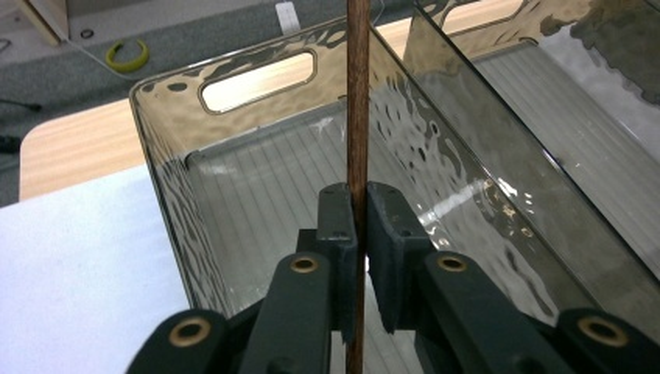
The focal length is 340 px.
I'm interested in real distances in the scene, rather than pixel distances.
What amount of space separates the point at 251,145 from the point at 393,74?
120 millimetres

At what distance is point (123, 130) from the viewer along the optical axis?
297mm

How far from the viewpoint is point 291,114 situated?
0.278m

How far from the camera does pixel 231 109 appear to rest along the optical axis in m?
0.249

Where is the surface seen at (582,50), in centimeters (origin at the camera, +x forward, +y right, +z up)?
(28.6, 21.6, 11.7)

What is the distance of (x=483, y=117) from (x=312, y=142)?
12.4 cm

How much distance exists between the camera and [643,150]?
26.6 cm

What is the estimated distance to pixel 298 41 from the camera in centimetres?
22.0

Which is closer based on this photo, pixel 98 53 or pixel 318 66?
pixel 318 66

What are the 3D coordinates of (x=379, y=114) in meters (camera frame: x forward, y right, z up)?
(0.257, 0.037, 0.055)

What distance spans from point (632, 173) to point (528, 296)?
165 millimetres

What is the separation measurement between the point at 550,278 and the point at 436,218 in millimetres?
85

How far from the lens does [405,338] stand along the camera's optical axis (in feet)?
0.659

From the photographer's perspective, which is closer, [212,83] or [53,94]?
[212,83]

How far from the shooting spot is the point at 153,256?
225 mm

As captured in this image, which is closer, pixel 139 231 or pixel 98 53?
pixel 139 231

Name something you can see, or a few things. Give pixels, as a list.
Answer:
- thin brown stick [355,109]

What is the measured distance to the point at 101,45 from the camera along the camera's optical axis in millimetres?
1320
